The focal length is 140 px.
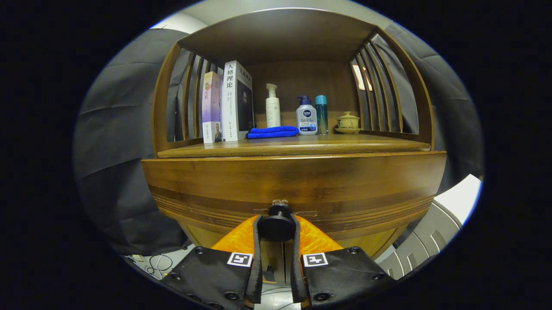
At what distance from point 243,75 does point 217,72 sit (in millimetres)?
174

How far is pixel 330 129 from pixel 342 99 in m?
0.152

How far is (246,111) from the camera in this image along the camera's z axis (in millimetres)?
401

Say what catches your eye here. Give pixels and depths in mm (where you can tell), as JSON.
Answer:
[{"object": "folded blue cloth", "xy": [273, 132], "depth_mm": 368}, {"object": "white pump bottle", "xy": [273, 106], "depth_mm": 400}, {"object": "small lidded cup", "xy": [348, 122], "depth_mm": 405}, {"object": "countertop", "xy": [302, 145]}, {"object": "blue-capped pump bottle", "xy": [306, 116], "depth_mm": 397}]

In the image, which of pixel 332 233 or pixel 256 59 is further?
pixel 256 59

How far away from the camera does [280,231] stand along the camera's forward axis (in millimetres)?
122

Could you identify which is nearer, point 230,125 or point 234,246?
point 234,246

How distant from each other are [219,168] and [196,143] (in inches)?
9.26

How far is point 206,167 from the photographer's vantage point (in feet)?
0.591

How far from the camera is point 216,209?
195 millimetres

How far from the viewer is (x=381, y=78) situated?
0.244 m

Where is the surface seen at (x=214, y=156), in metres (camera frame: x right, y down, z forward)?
(-0.093, -0.007, 0.186)

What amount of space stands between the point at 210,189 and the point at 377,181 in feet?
0.763

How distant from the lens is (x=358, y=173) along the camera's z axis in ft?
0.505

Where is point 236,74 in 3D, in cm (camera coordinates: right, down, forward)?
(-11.6, -26.8, 30.0)

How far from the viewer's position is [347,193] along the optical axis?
162 mm

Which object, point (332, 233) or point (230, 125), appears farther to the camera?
point (230, 125)

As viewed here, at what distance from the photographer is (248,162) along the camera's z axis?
0.562ft
